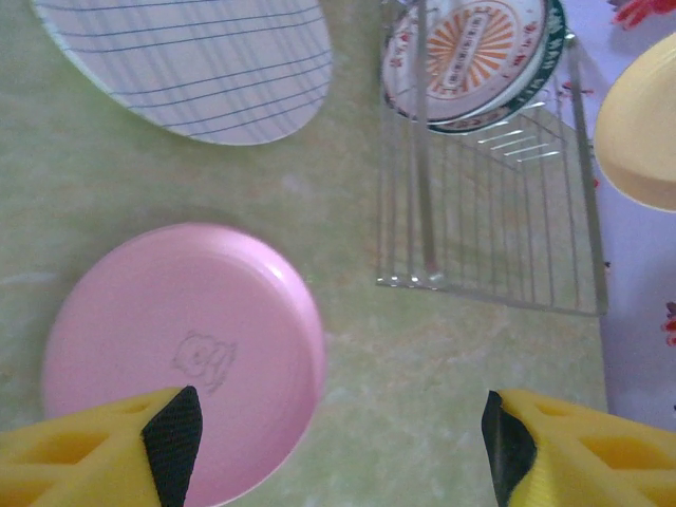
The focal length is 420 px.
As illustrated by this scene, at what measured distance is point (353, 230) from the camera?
0.433 metres

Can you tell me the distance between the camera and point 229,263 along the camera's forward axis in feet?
1.095

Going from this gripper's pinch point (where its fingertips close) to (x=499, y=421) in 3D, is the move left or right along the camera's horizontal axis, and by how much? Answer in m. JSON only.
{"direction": "right", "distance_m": 0.033}

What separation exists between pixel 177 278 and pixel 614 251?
2.603ft

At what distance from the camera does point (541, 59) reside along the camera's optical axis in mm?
409

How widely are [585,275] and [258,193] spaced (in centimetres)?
61.9

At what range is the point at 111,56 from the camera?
11.95 inches

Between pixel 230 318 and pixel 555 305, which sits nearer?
pixel 230 318

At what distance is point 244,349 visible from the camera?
1.104 feet

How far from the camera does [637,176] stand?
0.467m

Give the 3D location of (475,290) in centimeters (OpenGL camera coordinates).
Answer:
(17.7, -4.9, -53.2)

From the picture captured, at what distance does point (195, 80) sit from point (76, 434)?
330mm

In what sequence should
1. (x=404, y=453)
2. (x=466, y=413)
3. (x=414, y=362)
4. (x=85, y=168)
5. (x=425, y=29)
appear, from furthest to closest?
(x=466, y=413), (x=414, y=362), (x=404, y=453), (x=425, y=29), (x=85, y=168)

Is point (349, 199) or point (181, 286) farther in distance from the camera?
point (349, 199)

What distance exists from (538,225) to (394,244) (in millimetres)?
321

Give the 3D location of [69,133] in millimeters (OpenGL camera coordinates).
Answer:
(-193, 86, -294)

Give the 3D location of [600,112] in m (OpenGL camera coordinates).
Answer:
(0.303, 0.162, -0.474)

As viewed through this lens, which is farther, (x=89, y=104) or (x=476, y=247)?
(x=476, y=247)

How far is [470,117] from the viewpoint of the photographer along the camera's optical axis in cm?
43.7

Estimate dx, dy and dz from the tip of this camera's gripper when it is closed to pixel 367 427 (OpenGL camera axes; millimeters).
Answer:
(27, -138, -304)

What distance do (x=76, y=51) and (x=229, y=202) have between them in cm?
15.0

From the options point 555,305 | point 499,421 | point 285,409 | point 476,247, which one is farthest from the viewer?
point 555,305

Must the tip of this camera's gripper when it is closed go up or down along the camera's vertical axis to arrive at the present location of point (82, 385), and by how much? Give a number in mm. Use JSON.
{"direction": "down", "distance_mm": 55}

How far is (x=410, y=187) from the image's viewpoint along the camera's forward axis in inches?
19.39

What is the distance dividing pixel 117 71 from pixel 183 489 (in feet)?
1.024

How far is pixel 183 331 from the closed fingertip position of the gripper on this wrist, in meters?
0.249

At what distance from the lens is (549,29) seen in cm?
40.8
